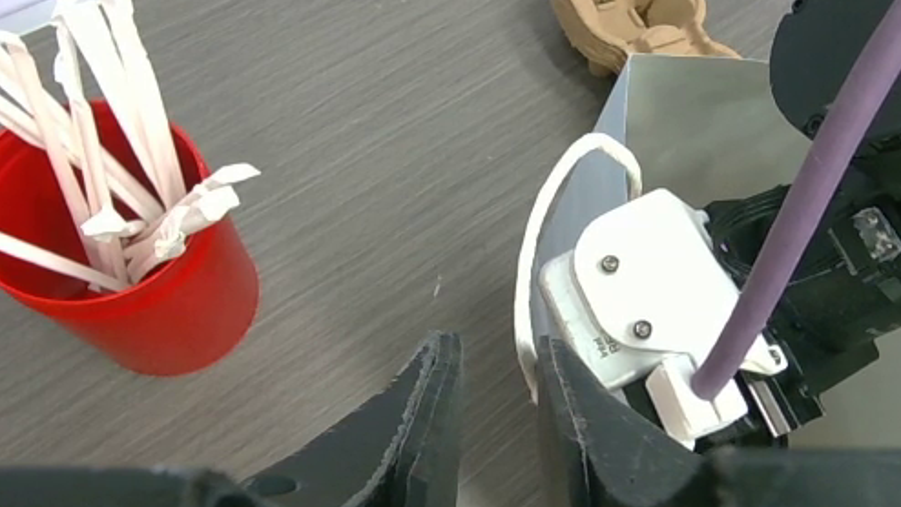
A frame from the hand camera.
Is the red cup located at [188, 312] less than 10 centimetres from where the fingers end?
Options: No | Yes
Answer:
No
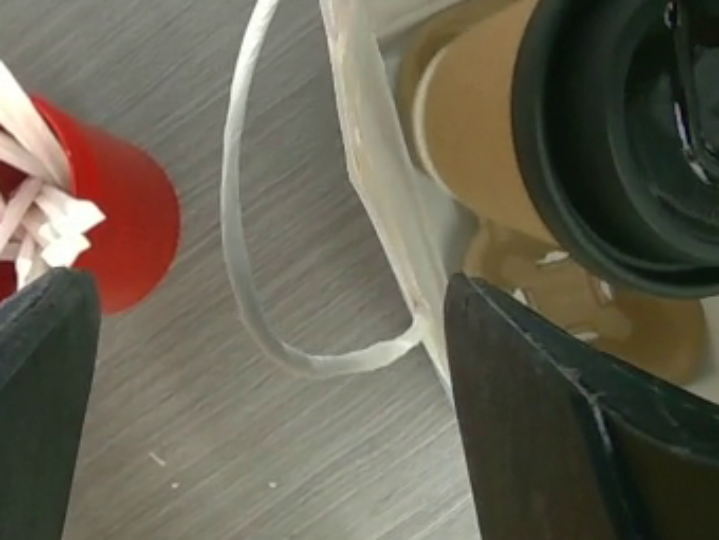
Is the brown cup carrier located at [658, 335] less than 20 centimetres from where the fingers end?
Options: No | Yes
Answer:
No
